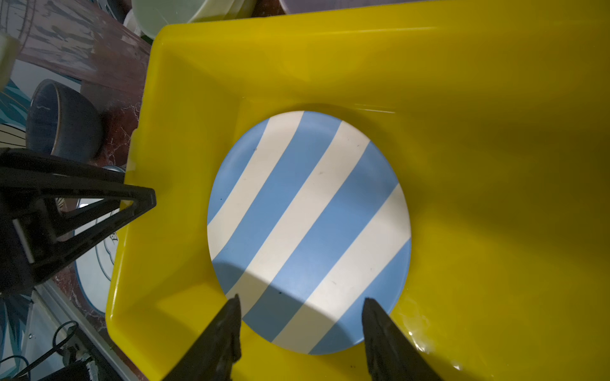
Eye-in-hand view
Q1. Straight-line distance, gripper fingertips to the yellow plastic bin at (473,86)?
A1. 14.6 centimeters

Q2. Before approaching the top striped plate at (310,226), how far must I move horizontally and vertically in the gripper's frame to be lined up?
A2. right: 1.2 centimeters, then down: 3.0 centimeters

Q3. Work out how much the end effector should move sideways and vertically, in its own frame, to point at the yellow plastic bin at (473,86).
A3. right: 10.0 centimeters, then up: 8.0 centimeters

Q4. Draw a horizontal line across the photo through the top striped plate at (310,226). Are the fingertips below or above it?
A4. below

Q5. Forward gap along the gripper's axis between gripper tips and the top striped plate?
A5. 9.6 centimeters

